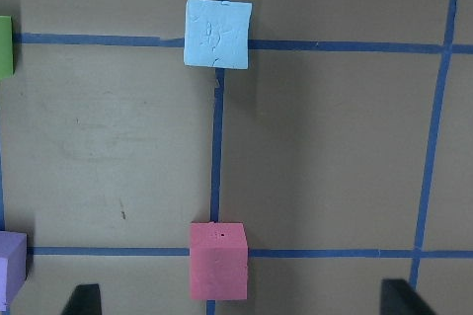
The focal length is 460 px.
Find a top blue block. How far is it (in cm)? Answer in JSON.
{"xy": [215, 32], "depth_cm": 41.7}
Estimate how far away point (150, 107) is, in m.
0.49
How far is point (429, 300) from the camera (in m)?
0.55
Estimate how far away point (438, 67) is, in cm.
49.1
